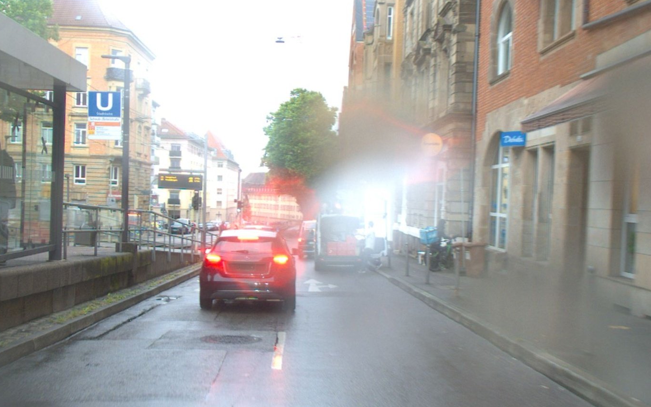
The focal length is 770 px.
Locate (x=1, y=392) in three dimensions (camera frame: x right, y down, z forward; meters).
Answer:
(-3.08, 1.71, 7.22)

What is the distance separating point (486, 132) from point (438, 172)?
8386 mm

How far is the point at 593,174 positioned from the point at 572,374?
711cm

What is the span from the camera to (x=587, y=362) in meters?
8.07

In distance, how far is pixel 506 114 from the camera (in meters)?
20.2

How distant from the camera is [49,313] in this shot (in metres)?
11.2

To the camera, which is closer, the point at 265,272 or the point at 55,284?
the point at 55,284

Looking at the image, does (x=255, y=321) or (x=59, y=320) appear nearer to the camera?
(x=59, y=320)

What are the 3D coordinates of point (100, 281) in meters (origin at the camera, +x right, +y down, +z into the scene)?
(-4.16, 1.38, 14.16)

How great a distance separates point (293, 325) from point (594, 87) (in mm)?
6048

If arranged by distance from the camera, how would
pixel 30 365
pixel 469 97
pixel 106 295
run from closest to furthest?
1. pixel 30 365
2. pixel 106 295
3. pixel 469 97

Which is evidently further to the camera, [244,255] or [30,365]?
[244,255]

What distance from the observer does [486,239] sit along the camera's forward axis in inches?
879

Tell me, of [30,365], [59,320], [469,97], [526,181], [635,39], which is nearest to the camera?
[30,365]

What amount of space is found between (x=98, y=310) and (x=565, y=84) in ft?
32.7

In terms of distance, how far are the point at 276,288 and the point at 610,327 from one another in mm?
5455

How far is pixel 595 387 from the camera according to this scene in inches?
274

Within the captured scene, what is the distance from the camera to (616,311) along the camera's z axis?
1259cm

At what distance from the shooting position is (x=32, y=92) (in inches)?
493

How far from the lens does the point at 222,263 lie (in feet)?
43.8

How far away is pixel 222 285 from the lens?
13.3 m

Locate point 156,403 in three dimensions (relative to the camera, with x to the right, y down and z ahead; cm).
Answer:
(-151, 170, 680)

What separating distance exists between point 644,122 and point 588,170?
10.9ft
